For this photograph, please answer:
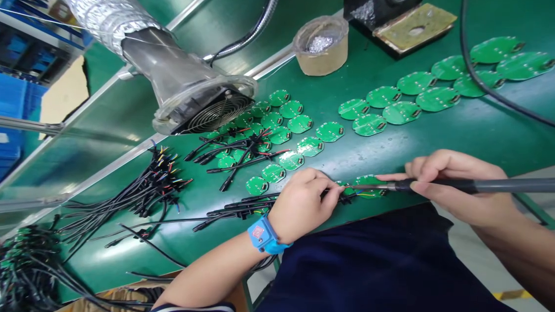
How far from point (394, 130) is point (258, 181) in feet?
0.797

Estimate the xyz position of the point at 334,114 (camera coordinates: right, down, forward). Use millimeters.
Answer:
(95, -91, 258)

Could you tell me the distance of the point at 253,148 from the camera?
28.5 cm

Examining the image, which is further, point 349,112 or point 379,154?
point 349,112

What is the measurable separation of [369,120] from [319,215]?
196 mm

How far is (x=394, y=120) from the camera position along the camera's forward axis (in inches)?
8.60

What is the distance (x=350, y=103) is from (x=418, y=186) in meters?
0.185

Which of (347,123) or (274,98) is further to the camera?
(274,98)

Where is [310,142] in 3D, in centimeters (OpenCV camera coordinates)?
(5.6, -3.0, 26.3)

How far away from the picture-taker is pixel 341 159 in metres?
0.240

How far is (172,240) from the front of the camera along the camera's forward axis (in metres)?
0.347

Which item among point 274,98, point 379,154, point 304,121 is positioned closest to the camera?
point 379,154

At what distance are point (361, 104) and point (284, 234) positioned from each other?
267 mm

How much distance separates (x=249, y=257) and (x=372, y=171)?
224 millimetres

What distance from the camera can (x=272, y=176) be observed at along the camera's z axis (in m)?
0.276

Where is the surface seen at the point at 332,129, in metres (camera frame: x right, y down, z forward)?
(0.090, -0.057, 0.253)

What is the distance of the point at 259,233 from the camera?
0.172 meters

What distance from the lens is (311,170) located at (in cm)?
20.7

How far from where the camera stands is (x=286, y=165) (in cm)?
27.0

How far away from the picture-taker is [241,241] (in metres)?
0.202

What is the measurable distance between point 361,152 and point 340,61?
203mm

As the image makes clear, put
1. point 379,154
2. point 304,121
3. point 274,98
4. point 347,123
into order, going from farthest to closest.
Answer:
1. point 274,98
2. point 304,121
3. point 347,123
4. point 379,154
